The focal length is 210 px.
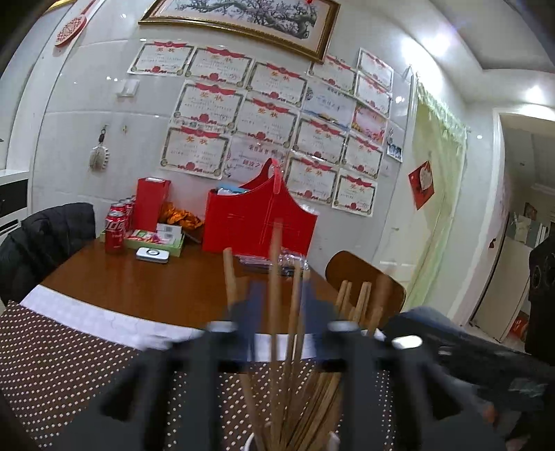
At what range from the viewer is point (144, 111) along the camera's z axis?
65.7 cm

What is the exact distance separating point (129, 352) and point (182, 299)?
0.192 metres

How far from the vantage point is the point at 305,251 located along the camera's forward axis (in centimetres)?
84.2

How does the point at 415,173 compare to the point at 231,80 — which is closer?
the point at 231,80

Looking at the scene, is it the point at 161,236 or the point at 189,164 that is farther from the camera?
the point at 189,164

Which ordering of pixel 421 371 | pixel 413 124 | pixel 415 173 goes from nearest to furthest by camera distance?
pixel 421 371
pixel 413 124
pixel 415 173

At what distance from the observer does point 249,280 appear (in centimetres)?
59.7

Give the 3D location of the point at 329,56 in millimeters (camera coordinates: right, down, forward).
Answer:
(263, -912, 806)

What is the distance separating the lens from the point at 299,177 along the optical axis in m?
0.954

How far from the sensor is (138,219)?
65.3 cm

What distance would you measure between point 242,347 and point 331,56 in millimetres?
1246

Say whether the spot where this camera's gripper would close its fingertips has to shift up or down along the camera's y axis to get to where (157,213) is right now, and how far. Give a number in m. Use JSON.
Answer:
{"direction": "up", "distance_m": 0.104}

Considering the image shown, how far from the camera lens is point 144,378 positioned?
0.047 meters

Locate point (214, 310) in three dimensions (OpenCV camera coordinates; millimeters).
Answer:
(-136, 166, 418)

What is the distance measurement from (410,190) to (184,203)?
4.818ft

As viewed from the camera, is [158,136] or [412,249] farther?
[412,249]

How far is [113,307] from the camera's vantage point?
0.298m

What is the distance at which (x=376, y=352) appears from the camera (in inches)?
2.37

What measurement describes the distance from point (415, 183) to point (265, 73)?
1.287m

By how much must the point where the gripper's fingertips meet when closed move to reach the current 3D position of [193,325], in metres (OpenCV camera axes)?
(-0.160, 0.140, 0.219)

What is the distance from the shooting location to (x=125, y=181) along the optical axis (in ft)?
2.355

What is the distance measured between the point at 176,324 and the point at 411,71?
6.032 feet

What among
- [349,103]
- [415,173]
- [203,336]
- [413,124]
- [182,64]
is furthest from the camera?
[415,173]

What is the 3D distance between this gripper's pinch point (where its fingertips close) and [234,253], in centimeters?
64.2

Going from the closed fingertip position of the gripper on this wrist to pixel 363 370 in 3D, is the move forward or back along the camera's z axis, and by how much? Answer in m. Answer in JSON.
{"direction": "back", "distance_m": 0.078}

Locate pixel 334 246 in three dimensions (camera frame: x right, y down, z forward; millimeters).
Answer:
(298, 78, 1120)

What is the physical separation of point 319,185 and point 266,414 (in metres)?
0.942
